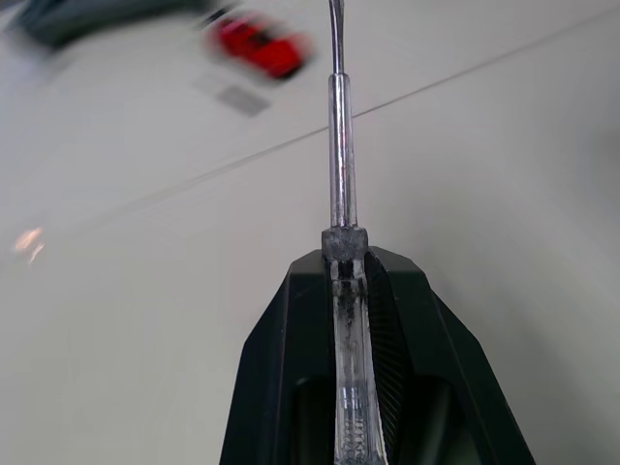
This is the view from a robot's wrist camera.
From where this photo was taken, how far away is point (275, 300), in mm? Looks like 75 mm.
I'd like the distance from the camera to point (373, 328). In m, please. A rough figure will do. 0.08 m or so.
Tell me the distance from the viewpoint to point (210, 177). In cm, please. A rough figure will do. I'd estimate 29 cm.
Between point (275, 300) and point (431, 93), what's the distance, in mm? Around 266 mm.
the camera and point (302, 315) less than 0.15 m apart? Yes
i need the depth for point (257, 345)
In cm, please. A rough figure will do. Maybe 7 cm.
